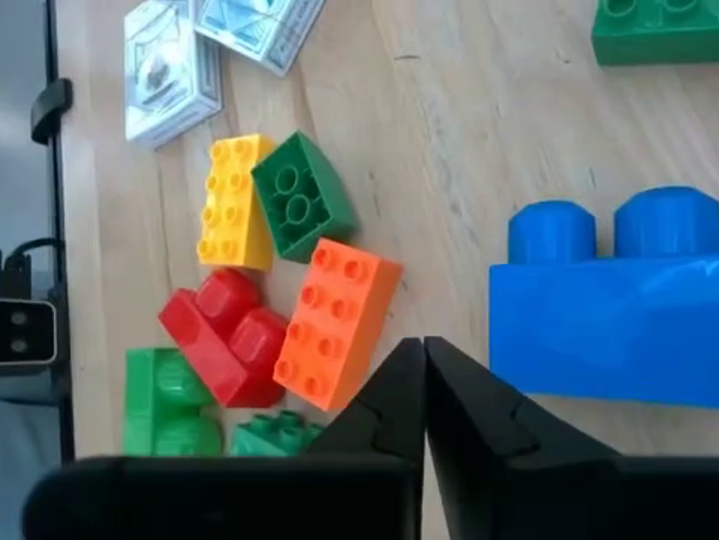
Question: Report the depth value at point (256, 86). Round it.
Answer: Approx. 27 cm

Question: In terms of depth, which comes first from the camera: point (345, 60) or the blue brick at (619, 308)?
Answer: The blue brick at (619, 308)

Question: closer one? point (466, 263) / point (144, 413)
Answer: Point (466, 263)

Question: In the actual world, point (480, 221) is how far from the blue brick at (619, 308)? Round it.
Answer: Approx. 7 cm

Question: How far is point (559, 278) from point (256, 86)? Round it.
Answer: Approx. 20 cm

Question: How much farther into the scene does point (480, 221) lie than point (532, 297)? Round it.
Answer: Approx. 5 cm

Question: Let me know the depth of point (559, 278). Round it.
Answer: Approx. 13 cm

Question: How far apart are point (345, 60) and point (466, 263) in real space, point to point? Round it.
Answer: Approx. 12 cm

